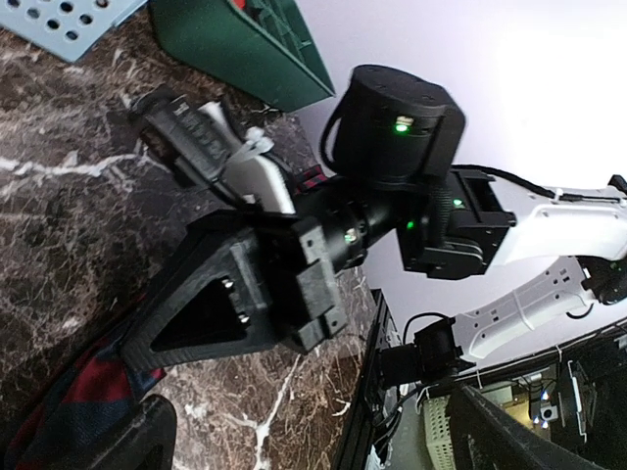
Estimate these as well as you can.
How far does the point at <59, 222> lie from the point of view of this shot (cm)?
14.0 centimeters from the camera.
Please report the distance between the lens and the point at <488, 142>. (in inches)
21.7 inches.
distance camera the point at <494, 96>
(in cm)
Somewhere near 52.2 centimeters.
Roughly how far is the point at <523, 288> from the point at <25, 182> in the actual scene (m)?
Around 0.479 meters.
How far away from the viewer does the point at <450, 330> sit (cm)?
It's roughly 41.7 centimeters from the lens.
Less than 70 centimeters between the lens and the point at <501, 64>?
Yep.
